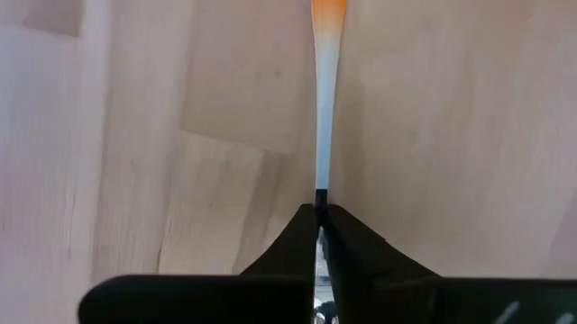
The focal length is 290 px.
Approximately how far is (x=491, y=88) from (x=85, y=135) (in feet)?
0.511

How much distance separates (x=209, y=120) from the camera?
11.2cm

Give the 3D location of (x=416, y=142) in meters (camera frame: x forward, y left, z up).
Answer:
(0.103, -0.045, 0.008)

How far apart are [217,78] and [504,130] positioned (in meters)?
0.103

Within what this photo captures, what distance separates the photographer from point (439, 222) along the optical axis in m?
0.106

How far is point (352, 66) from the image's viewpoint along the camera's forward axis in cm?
10.2

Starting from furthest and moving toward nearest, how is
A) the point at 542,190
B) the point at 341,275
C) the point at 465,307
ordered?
the point at 542,190 > the point at 341,275 > the point at 465,307

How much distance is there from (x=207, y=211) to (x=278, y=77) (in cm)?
6.0

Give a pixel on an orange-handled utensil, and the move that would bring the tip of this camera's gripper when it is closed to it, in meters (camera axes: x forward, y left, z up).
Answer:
(322, 107), offset (-0.005, -0.001, 0.040)

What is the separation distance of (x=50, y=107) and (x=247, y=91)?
85 mm

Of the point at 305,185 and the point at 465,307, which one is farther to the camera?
the point at 305,185

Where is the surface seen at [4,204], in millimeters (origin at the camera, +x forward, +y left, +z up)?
(131, 130, -18)

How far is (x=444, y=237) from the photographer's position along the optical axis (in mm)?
106

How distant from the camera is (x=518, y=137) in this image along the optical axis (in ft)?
0.322

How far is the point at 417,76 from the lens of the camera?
100 mm

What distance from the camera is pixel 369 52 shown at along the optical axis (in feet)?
0.332

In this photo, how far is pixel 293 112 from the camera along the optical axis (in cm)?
10.8
